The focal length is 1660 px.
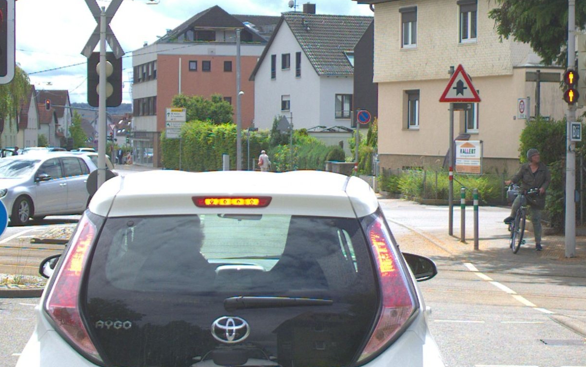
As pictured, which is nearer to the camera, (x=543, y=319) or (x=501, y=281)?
(x=543, y=319)

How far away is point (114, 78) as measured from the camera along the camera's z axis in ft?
101

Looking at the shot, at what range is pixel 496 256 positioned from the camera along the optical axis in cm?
2628

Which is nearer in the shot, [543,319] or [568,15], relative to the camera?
[543,319]

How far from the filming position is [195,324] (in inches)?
233

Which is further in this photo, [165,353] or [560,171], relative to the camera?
[560,171]

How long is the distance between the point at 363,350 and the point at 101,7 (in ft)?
82.9

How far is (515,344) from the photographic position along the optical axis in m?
14.7

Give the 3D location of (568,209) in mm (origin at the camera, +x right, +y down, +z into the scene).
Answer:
(4933, 463, 29627)

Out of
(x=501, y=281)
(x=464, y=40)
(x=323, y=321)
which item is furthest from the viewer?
(x=464, y=40)

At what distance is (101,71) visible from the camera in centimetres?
3086

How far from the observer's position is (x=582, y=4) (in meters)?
27.2

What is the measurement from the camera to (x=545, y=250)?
27.1m

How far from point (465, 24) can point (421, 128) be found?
470cm

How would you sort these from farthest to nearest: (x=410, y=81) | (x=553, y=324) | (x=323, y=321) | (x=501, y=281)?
(x=410, y=81), (x=501, y=281), (x=553, y=324), (x=323, y=321)

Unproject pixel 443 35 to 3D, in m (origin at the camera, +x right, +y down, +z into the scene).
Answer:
(5.06, -4.95, 55.87)

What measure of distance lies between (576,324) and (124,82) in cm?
1572

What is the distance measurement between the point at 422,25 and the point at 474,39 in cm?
357

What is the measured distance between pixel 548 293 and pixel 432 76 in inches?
1413

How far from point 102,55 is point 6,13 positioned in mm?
12859

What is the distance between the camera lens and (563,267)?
82.0 feet

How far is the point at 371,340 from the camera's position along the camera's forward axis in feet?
19.3

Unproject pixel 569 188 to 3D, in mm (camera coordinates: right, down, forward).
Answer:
(5004, 86, 30010)
